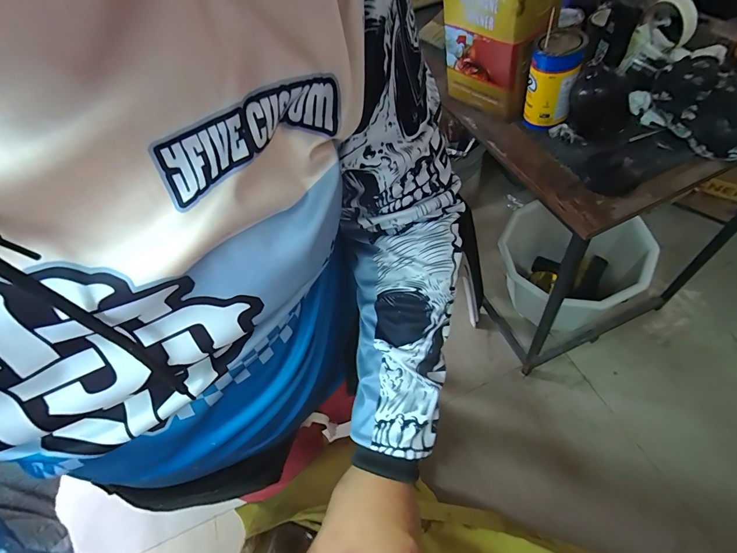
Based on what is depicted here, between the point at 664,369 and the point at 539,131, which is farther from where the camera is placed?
the point at 664,369

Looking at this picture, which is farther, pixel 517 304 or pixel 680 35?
pixel 517 304

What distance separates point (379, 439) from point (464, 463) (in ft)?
3.037

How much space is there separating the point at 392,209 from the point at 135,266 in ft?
0.598

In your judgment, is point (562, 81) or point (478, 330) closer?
point (562, 81)

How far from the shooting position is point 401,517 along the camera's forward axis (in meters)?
0.259

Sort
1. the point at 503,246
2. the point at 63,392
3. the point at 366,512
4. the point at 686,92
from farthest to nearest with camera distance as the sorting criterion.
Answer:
the point at 503,246
the point at 686,92
the point at 366,512
the point at 63,392

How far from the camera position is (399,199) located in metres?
0.280

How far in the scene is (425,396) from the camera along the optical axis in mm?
290

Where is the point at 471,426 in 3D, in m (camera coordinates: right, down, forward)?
(0.314, 0.455, 1.101)

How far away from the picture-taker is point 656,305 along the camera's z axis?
1.139 meters

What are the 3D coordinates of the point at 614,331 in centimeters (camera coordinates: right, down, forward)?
(74.6, 16.7, 109.9)

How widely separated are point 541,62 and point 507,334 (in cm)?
78.2

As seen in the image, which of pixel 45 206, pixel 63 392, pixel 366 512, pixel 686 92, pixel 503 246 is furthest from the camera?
pixel 503 246

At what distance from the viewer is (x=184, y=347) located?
0.189 meters

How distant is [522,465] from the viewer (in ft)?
3.266

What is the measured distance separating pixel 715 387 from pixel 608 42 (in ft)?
3.098

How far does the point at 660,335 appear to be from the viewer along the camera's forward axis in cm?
107.3

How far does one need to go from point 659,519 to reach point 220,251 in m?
1.126

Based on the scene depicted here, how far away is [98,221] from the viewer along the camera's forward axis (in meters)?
0.149

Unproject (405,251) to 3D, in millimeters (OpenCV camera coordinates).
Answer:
(30, -20, 296)

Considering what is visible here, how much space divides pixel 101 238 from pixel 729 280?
1.652 m

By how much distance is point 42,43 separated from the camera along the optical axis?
4.62 inches
